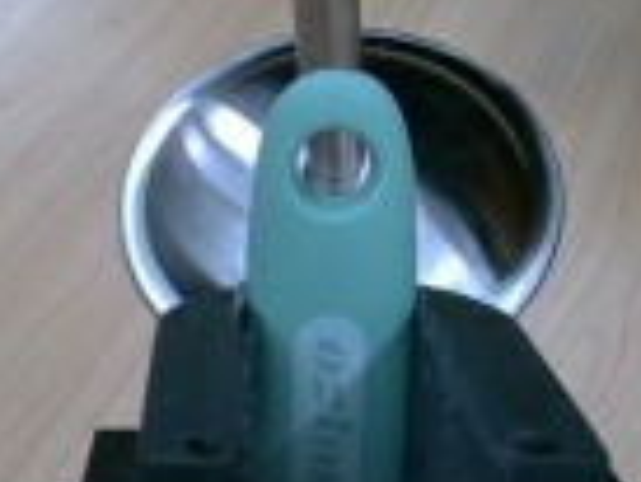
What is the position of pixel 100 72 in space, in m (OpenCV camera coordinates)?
(-0.084, -0.063, 0.382)

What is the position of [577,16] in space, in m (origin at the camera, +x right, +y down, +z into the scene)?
(0.091, -0.080, 0.384)

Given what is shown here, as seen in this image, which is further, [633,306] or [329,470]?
[633,306]

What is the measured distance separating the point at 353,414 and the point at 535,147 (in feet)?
0.827

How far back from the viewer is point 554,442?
7.9 centimetres

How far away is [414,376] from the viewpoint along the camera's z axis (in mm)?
108

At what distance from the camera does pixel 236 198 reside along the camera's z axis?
0.342 m

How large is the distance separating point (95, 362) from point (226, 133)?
3.76 inches

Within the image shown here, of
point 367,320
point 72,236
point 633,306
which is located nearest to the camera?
point 367,320

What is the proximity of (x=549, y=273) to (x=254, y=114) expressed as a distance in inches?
4.55

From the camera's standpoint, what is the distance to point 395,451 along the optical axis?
0.370 feet

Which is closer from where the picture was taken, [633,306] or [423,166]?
[633,306]

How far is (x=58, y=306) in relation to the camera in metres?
0.327

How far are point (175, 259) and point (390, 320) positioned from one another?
0.232m

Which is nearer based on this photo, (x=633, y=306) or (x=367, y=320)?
(x=367, y=320)

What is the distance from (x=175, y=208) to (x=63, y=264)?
4.2 cm

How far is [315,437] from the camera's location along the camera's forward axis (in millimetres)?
109

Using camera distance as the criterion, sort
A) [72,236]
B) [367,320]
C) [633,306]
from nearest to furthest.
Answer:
[367,320] → [633,306] → [72,236]

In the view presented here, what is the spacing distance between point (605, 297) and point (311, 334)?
233 mm

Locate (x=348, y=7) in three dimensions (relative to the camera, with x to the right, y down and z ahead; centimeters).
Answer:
(0.7, -6.2, 27.9)

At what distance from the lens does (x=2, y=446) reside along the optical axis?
11.85 inches

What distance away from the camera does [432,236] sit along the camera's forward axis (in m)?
0.333

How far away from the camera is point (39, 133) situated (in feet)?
1.207
